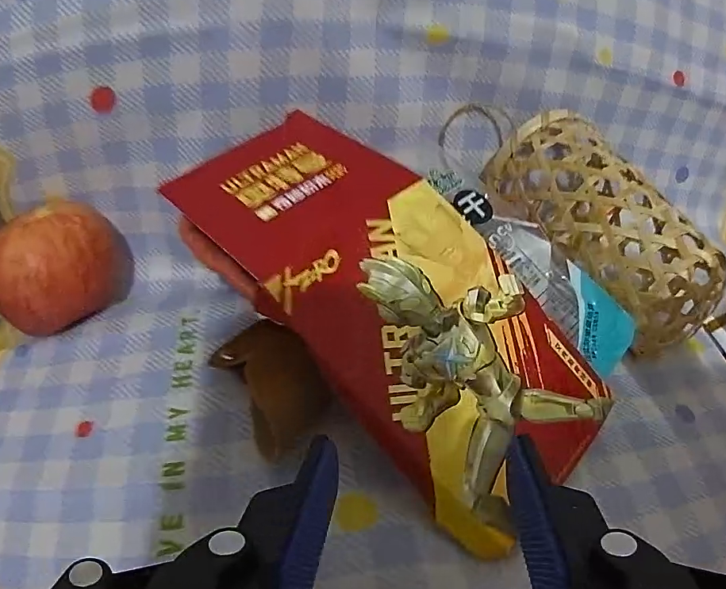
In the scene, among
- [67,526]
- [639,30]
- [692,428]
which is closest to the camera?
[67,526]

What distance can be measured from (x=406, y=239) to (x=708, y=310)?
0.15 metres

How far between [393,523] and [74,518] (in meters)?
0.12

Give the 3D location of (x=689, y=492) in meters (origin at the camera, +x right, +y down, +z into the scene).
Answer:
(0.135, 0.082, 0.159)

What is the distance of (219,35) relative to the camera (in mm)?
208

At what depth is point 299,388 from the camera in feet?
0.56

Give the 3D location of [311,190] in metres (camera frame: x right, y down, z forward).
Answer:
(-0.020, -0.040, 0.185)

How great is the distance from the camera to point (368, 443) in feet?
0.57

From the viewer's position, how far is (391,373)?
154 mm

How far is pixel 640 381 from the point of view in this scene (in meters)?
0.21

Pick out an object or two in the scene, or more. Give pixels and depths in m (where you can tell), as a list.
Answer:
- apple (51, 269): 0.211 m
- basket (607, 241): 0.212 m
- clear wrapper (567, 296)
- red packet (416, 328): 0.162 m
- checked cloth (337, 27): 0.221 m
- brown scrap (282, 392): 0.165 m

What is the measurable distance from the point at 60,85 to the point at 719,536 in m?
0.37

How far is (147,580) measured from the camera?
7.0 centimetres

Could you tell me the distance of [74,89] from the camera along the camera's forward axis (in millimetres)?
207

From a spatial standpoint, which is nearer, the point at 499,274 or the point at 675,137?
the point at 499,274

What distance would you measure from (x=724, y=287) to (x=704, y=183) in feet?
0.66

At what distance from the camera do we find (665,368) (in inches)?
8.70

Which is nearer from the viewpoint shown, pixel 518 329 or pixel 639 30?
pixel 518 329
